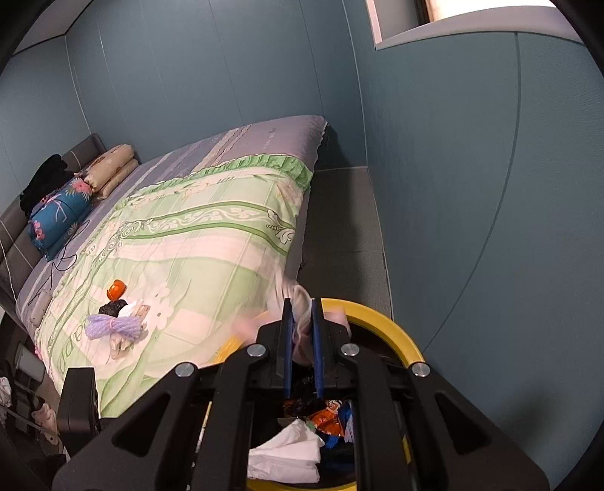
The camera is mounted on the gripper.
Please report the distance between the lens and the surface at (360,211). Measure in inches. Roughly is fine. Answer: 51
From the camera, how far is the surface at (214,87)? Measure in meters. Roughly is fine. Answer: 1.32
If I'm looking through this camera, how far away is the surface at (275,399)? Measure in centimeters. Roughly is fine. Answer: 7
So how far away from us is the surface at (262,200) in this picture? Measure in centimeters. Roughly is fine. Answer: 59
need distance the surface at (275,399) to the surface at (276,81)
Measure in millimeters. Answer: 1683
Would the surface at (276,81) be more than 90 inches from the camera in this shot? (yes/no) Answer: No.
